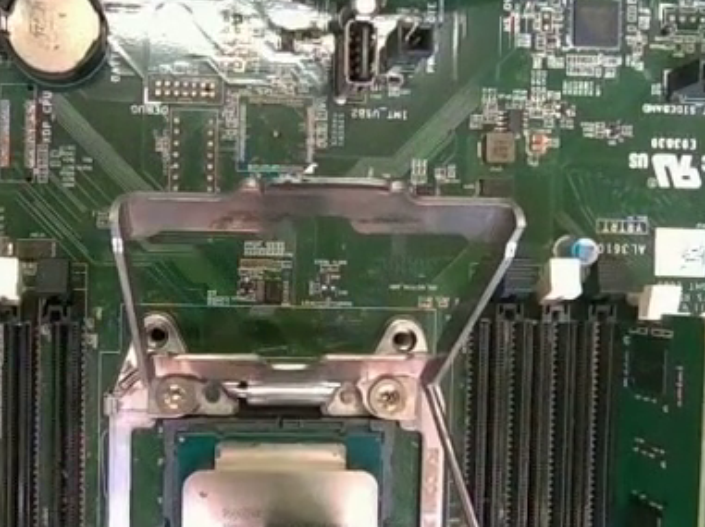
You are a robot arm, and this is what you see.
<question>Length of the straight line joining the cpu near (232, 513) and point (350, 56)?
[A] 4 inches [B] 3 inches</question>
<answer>A</answer>
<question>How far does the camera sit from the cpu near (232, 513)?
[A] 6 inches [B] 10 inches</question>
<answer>A</answer>
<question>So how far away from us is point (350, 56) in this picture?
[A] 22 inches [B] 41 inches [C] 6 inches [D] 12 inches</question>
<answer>C</answer>
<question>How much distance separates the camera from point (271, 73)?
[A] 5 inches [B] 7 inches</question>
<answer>B</answer>
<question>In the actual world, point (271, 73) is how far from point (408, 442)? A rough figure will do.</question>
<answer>4 inches</answer>
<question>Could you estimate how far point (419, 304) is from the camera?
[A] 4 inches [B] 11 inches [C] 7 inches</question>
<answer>C</answer>
